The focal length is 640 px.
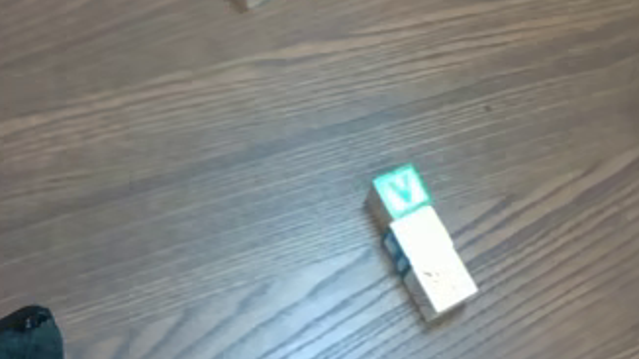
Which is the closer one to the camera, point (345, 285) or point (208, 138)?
point (345, 285)

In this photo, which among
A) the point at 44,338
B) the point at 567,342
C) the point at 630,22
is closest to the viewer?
the point at 44,338

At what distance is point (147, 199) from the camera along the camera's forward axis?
0.421 meters

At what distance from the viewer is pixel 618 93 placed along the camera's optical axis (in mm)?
483

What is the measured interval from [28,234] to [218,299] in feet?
0.397

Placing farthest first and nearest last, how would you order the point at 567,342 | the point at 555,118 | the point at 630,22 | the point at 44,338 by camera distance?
the point at 630,22 → the point at 555,118 → the point at 567,342 → the point at 44,338

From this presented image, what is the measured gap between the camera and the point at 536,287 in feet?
1.360

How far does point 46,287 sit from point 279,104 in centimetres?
18.4

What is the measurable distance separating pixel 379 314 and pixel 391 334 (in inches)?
0.54

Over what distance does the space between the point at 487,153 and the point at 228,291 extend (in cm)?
20.1

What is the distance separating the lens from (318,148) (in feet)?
1.457

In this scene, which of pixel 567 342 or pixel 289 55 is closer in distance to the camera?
pixel 567 342

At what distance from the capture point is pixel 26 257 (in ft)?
1.310

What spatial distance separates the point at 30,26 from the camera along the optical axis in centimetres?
46.6

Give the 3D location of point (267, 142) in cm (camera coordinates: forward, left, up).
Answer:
(44.3, 3.5, 2.6)

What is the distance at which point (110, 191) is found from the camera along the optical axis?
0.420 meters

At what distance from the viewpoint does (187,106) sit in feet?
1.473

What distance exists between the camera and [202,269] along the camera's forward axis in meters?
0.405

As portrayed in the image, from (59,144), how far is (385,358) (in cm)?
24.8

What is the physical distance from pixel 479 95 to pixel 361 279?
170 millimetres

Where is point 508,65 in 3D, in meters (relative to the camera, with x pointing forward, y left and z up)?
(0.486, -0.149, 0.089)

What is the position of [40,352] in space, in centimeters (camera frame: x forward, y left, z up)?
(8.6, 3.5, -2.1)

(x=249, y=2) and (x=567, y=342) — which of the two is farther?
(x=249, y=2)
